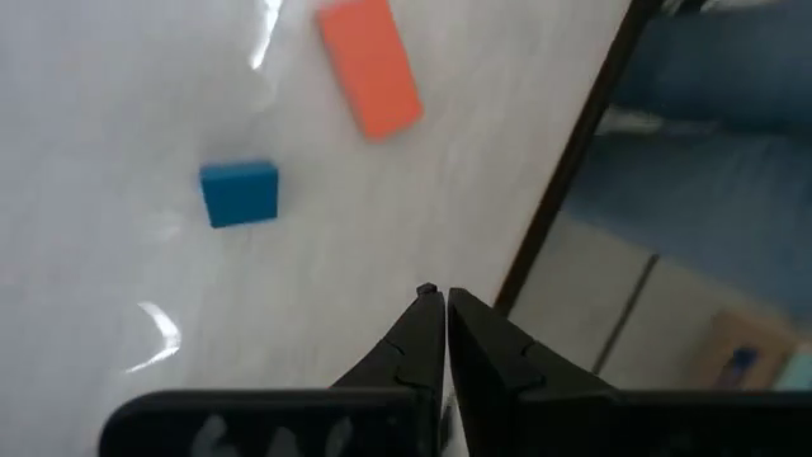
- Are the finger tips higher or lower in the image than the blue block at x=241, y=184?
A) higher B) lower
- B
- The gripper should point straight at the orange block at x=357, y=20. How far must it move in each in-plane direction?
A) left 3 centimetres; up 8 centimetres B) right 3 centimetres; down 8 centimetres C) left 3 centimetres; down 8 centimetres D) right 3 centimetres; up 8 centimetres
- A
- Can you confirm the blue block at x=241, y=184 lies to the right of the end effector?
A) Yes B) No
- B
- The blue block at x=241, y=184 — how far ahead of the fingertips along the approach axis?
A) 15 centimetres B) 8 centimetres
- B
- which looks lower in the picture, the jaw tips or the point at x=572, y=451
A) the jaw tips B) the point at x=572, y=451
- B
